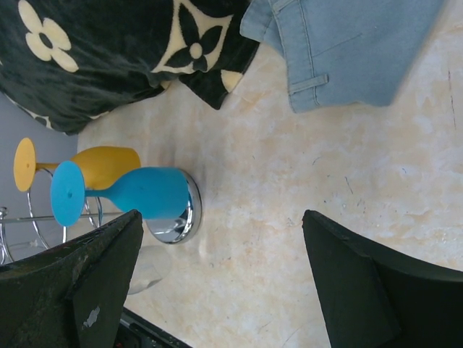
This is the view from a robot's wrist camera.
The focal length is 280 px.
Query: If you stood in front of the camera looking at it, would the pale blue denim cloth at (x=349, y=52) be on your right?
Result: no
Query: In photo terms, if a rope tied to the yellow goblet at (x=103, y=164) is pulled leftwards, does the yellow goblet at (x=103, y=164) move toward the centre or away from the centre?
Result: away from the centre
